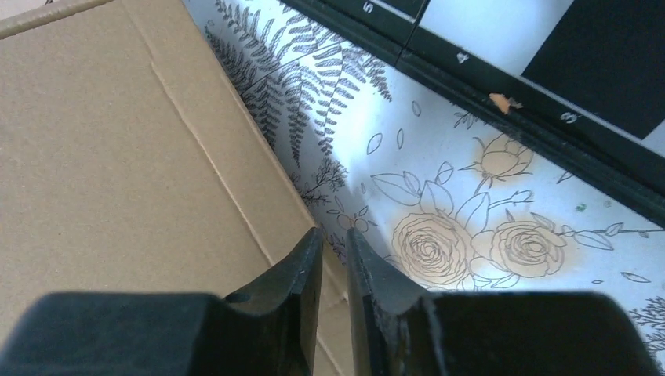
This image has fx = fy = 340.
(1) How far away does the surface at x=562, y=302 sit from the point where this was shot (cm)?
Solution: 3.3
(2) Judge whether the surface at x=394, y=285 lies more than 6 centimetres away from the camera. (Y/N)
Solution: Y.
(3) Judging from the image, how far is the surface at x=197, y=90 from the surface at x=562, y=302 (cm)?
Solution: 15.8
(4) Tell me whether the surface at x=157, y=354 is closer to the camera than the surface at x=155, y=56. (Y/N)
Solution: Y.
(5) Is the camera closer to the surface at x=296, y=159 than to the surface at x=181, y=39? (Y/N)
Solution: N.
(6) Are the camera and the surface at x=197, y=90 separated by more than 20 centimetres? (Y/N)
Solution: N.
(7) Kindly provide the distance between the surface at x=155, y=56 and the surface at x=296, y=159. [cm]
Solution: 8.2
